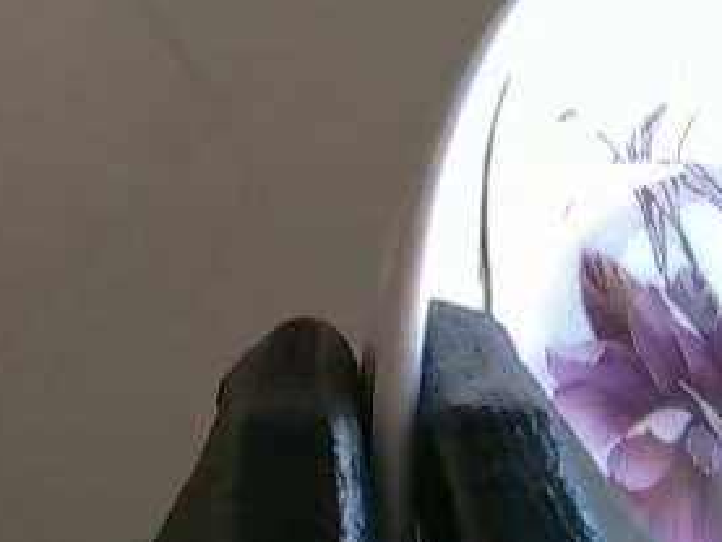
- pixel [566, 345] or pixel [92, 37] in front: Pixel [566, 345]
- depth reading for pixel [178, 142]: 0.54 m
- depth to pixel [447, 446]: 0.07 m
- pixel [155, 204] range from camera: 0.55 m
- pixel [566, 298] depth (from camera): 0.14 m
